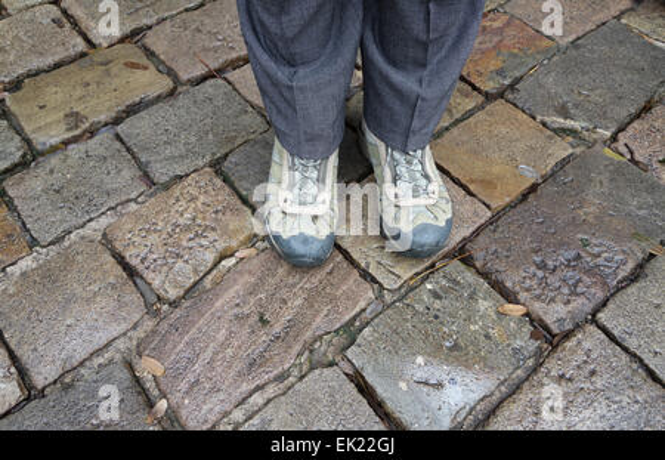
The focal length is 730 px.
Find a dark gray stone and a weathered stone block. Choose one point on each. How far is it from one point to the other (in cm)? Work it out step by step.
Dark gray stone: pixel (442, 351), depth ≈ 83.7 cm
Weathered stone block: pixel (249, 330), depth ≈ 85.7 cm
Offset across the image ≈ 22.5 cm
Depth offset = 85.7 − 83.7 = 2.0 cm
Total distance = √(offset across the image² + depth offset²) = √(22.5² + 2.0²) = 22.6 cm
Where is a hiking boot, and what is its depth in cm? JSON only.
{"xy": [410, 198], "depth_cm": 90.1}
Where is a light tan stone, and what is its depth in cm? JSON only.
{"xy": [84, 95], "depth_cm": 106.4}
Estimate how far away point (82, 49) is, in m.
1.124
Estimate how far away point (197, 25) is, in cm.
115.3
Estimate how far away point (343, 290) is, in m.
0.886
